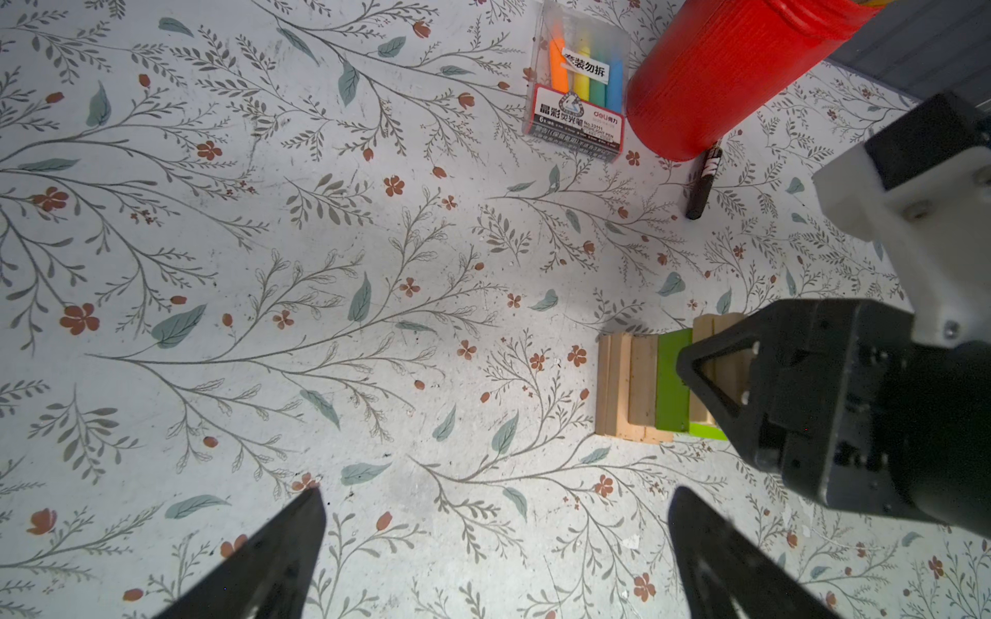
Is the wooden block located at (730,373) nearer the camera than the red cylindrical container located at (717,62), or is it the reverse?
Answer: The wooden block
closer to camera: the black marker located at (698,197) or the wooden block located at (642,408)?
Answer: The wooden block
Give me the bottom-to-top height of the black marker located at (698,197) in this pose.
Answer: About 0.016 metres
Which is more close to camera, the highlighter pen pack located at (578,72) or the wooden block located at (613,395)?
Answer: The wooden block
